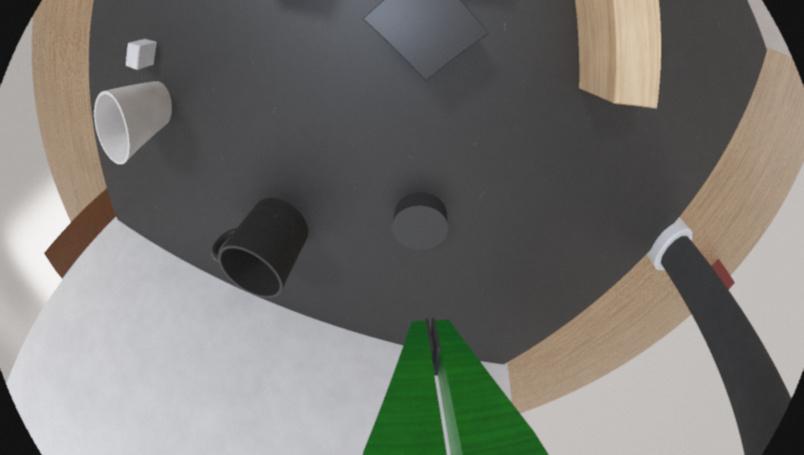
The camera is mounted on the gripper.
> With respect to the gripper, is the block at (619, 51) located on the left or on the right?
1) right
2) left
1) right
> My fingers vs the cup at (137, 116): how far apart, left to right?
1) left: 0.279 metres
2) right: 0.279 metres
1) left: 0.279 metres
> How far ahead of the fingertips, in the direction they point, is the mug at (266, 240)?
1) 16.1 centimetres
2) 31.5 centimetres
1) 16.1 centimetres
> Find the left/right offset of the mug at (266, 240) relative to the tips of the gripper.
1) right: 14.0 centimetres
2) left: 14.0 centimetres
2) left: 14.0 centimetres
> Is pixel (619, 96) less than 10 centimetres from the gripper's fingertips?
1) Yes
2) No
2) No
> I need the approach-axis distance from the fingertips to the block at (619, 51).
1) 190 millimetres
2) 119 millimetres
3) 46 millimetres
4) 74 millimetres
4) 74 millimetres
